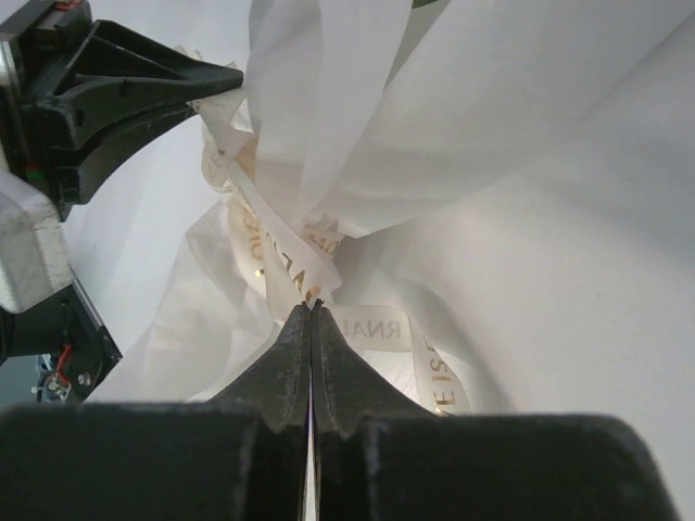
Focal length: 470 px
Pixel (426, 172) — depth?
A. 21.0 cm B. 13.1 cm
A.
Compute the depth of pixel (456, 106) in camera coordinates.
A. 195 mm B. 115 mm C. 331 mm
A.
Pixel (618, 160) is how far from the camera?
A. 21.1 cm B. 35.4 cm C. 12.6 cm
A.
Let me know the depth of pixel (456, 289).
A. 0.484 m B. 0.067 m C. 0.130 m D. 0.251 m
D.
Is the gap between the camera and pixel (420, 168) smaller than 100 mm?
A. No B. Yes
A.
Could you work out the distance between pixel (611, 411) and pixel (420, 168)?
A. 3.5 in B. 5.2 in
B.
